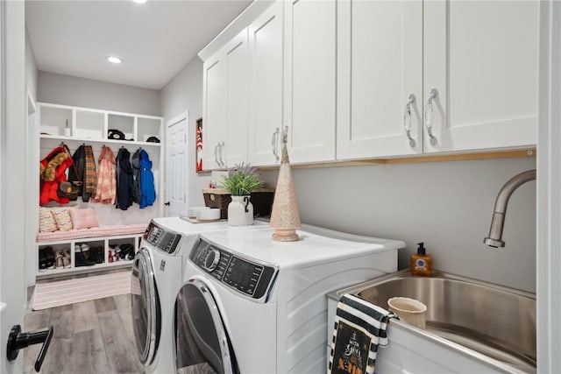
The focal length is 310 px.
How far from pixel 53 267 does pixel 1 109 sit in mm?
4119

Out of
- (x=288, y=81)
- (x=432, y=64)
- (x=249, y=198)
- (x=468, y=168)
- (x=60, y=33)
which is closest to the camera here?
(x=432, y=64)

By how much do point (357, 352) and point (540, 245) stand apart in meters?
0.59

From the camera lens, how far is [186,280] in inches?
55.3

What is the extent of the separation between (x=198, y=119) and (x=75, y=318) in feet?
7.29

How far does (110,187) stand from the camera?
4.50 metres

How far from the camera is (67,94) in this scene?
4.31 metres

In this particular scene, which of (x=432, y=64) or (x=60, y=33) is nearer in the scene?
(x=432, y=64)

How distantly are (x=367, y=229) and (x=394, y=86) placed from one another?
0.79 metres

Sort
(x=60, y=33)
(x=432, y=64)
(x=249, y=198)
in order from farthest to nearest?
(x=60, y=33), (x=249, y=198), (x=432, y=64)

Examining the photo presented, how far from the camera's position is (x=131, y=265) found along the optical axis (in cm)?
445

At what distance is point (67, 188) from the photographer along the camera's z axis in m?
4.18

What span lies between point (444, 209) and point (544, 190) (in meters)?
0.88

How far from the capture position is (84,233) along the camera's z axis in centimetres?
404

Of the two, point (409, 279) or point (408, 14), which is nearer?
point (408, 14)

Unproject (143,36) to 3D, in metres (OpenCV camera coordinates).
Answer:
(-1.36, -1.49, 3.09)

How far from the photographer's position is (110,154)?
4566 mm

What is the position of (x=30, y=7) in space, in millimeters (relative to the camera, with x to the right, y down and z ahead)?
(-2078, -1492, 2594)

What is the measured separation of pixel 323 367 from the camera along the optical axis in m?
1.09

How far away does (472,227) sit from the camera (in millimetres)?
1199

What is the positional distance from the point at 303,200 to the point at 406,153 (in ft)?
3.53

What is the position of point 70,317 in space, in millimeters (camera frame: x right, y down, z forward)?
(-1877, 1168, 2793)

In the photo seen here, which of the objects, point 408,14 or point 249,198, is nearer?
point 408,14
